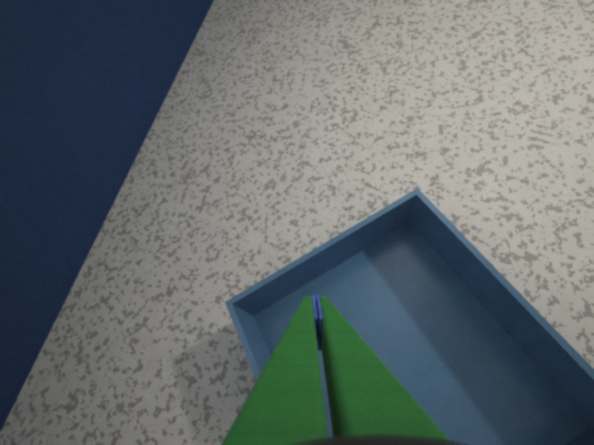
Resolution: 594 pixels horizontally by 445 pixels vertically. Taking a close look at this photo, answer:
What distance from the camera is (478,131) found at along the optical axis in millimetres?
474

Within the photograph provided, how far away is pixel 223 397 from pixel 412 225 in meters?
0.334

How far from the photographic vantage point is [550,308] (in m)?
0.346

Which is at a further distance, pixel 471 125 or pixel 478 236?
pixel 471 125

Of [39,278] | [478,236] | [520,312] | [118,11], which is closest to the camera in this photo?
[520,312]

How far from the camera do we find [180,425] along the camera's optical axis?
371 millimetres

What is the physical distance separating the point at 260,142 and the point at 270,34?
1.106 feet

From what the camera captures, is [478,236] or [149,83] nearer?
[478,236]

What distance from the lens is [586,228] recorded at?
377 millimetres

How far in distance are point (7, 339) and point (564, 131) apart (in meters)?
0.846

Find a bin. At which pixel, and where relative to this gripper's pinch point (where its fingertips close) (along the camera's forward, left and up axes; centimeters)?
(434,328), offset (23.4, -15.6, -9.0)

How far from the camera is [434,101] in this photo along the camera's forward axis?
1.704ft

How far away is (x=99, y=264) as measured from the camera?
51.1 cm

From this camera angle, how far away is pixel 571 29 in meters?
0.529

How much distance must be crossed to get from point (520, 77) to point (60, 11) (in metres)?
0.739

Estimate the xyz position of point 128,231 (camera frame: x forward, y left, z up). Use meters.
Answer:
(0.530, 0.297, -0.015)

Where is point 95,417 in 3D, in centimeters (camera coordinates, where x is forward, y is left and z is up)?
(39.7, 26.5, -25.7)

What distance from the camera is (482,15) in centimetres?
59.3
